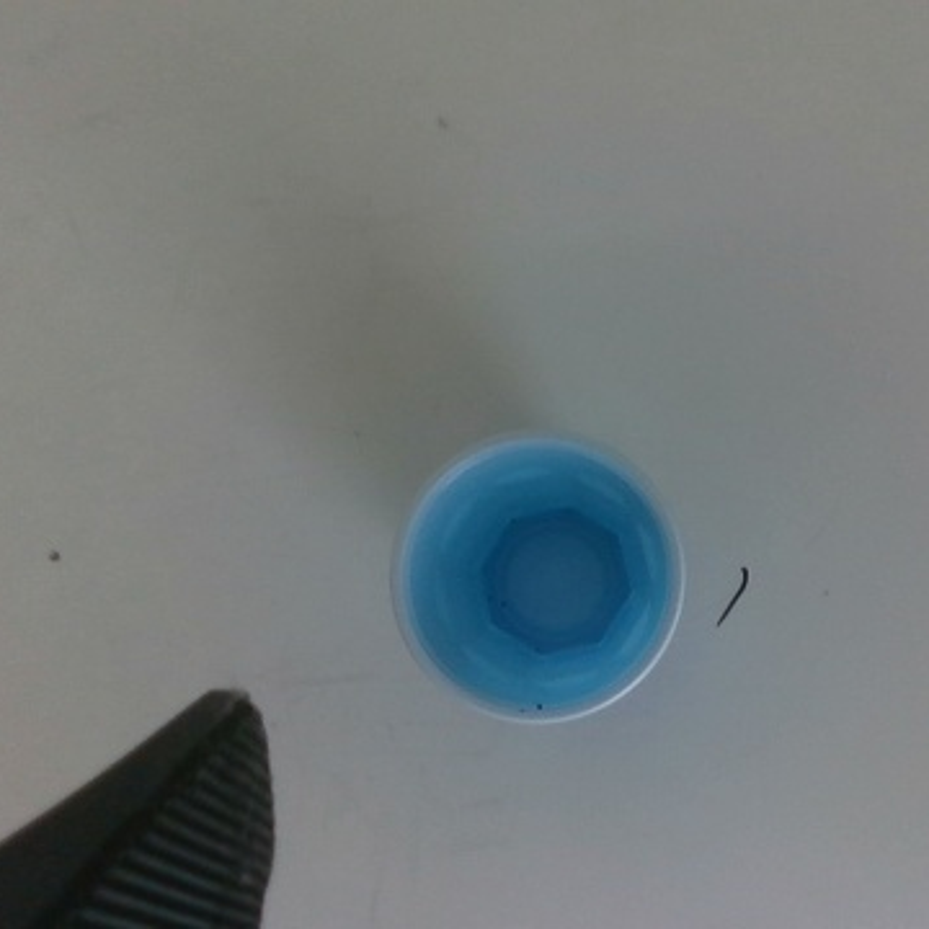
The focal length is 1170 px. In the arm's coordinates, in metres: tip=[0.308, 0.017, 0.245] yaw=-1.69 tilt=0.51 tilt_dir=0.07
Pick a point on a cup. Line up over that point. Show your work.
Cup: at (535, 576)
Where the gripper would land: (666, 684)
Error right in the picture ≈ -0.041 m
Error up in the picture ≈ 0.033 m
Picture right, in the arm's axes = (cos(yaw), sin(yaw)) = (cos(-1.69), sin(-1.69)) = (-0.119, -0.993)
Picture up, in the arm's axes = (-sin(yaw), cos(yaw)) = (0.993, -0.119)
Move = error right × picture right + error up × picture up = -0.041 × (-0.119, -0.993) + 0.033 × (0.993, -0.119) = (0.038, 0.037) m
New position = tip + move = (0.308, 0.017) + (0.038, 0.037) = (0.346, 0.054) m
Distance to move = √(0.038² + 0.037²) = 0.053 m
Lined up already (within 0.02 m)? 0.053 ≥ 0.02, so no
